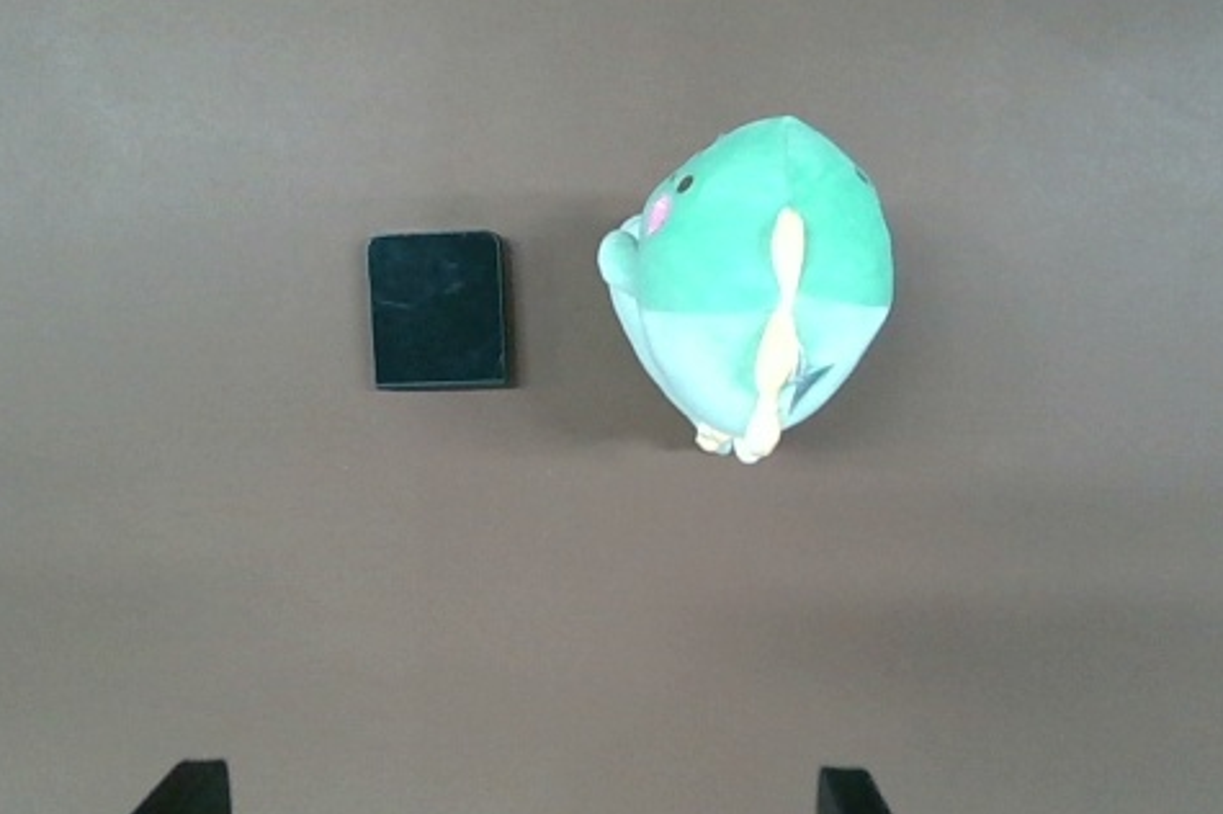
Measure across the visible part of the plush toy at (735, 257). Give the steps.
Actual size ≈ 10.4 cm
Opposite edges: (667, 181), (844, 378)
Size in the image = √((844 - 667)² + (378 - 181)²) = 265 px
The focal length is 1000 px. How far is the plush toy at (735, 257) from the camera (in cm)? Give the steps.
Distance from the camera = focal length × actual size / size in the image = 1000 × 10.4 / 265 = 39.2 cm
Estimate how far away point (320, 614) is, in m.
0.581
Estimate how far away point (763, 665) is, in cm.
58.1
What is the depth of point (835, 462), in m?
0.561
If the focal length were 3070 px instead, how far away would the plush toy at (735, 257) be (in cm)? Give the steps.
Distance from the camera = focal length × actual size / size in the image = 3070 × 10.4 / 265 = 120.5 cm
